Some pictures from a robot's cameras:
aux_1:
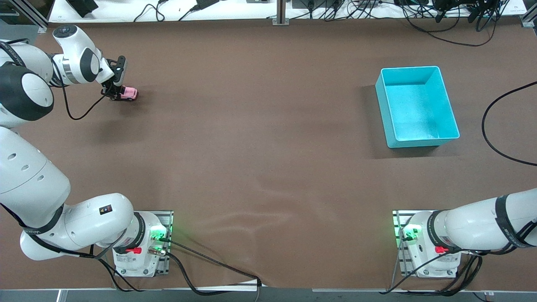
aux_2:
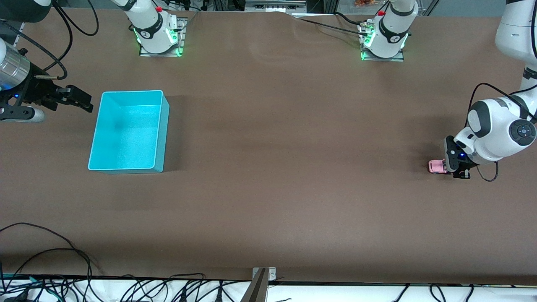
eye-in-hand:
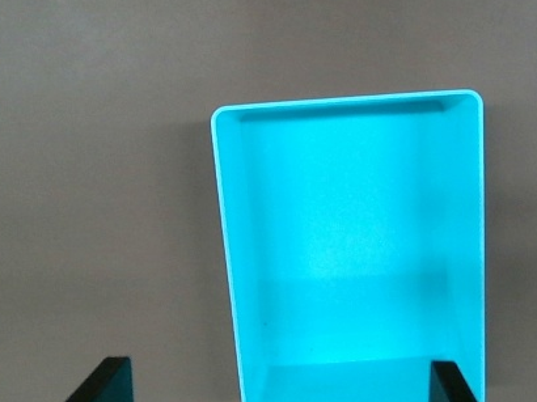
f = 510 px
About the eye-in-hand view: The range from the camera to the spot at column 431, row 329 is 561 mm.
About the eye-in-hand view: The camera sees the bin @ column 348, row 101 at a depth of 460 mm.
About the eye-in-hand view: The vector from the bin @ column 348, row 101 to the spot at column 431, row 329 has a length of 280 mm.
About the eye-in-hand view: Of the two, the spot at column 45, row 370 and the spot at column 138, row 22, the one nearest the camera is the spot at column 138, row 22.
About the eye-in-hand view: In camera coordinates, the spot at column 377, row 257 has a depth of 551 mm.
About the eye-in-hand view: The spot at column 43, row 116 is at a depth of 558 mm.
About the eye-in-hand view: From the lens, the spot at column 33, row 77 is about 551 mm away.
